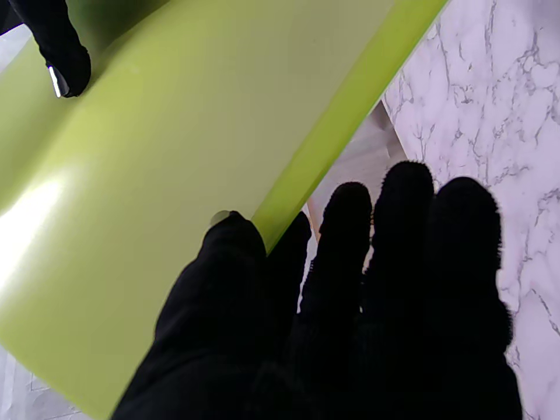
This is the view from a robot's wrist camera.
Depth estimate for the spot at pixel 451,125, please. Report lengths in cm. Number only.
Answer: 34.7
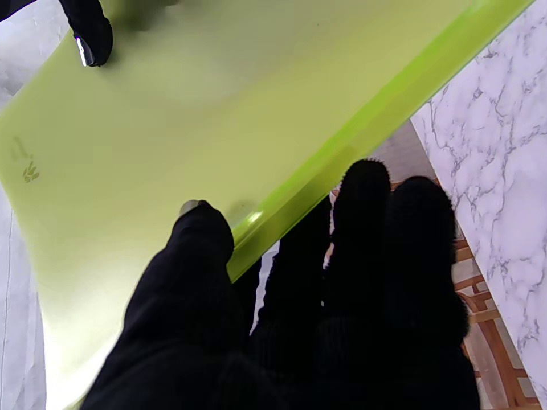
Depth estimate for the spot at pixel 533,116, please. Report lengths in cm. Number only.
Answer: 25.7
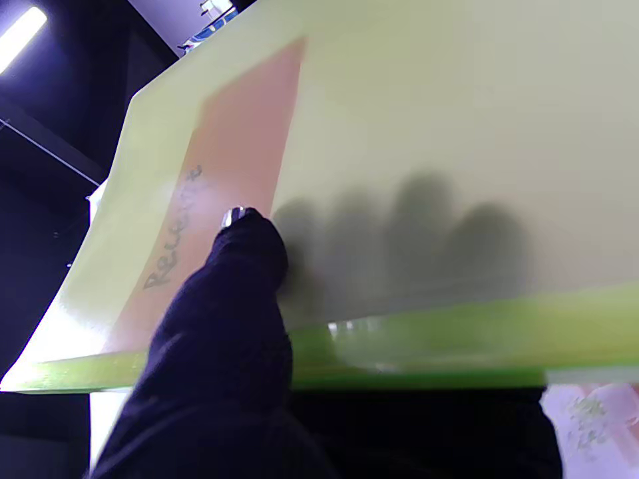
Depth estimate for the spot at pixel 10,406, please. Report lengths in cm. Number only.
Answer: 213.8
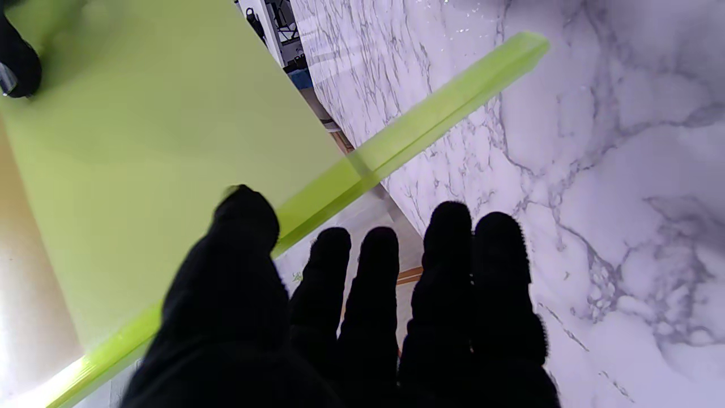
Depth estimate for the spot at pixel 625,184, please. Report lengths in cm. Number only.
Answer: 16.5
